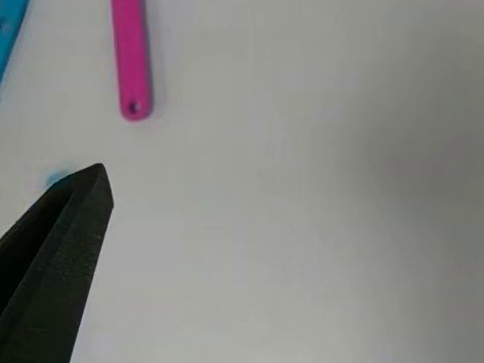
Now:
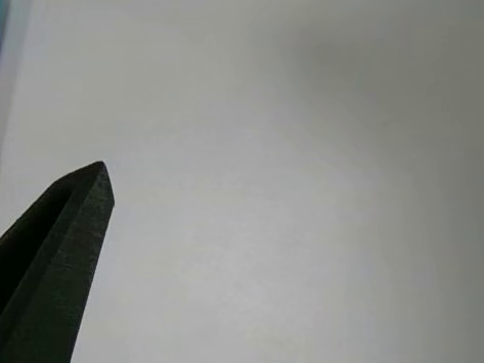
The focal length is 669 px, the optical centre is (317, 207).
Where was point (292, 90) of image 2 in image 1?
[263, 212]
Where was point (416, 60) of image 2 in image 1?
[339, 179]
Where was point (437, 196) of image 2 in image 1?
[371, 264]
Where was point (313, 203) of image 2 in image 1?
[289, 284]
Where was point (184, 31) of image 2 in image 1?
[190, 188]
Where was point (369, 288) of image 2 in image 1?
[338, 336]
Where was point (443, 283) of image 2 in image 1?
[388, 323]
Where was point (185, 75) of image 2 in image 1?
[194, 215]
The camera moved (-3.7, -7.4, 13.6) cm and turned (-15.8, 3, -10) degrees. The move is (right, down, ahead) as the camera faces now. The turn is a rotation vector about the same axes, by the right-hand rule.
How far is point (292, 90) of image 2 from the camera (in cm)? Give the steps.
Match in image 1: (263, 212)
Lens distortion: small
Without the rotation = (263, 212) rotated by (15.8, -3, 10) degrees = (241, 10)
Parallax in y = 10 - 90 = -80 px
Pixels from centre = 10 - 207 = -197 px
Depth = (focal length × move down - pixels from centre × move ahead) / parallax = (669 × (-7.4) - (-197) × 13.6) / (-80) = (-4950.6 - (-2679.2)) / (-80) = -2271.4 / (-80) = 28.4 cm
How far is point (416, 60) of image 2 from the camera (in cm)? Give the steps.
Match in image 1: (339, 179)
Lens distortion: small
Without the rotation = (339, 179) rotated by (15.8, -3, 10) degrees = (326, -10)
Parallax in x = 326 - 416 = -90 px
Pixels from centre = 326 - 317 = 9 px
Depth = (focal length × move right - pixels from centre × move ahead) / parallax = (669 × (-3.7) - 9 × 13.6) / (-90) = (-2475.3 - 122.4) / (-90) = -2597.7 / (-90) = 28.9 cm
